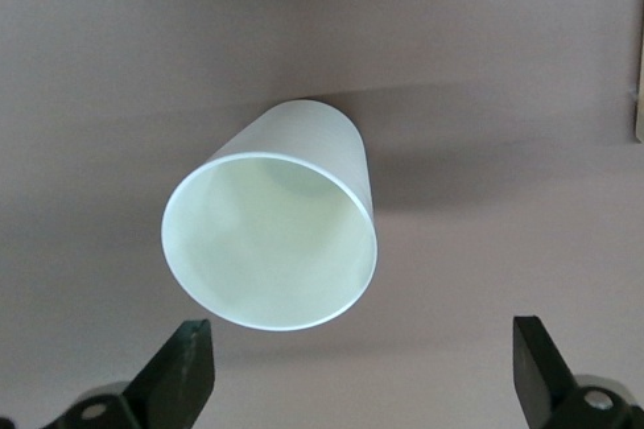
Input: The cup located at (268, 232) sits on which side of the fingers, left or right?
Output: left
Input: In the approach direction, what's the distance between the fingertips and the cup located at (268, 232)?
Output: 6 centimeters
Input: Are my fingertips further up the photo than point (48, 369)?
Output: yes
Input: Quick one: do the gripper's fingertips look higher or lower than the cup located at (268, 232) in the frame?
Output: lower
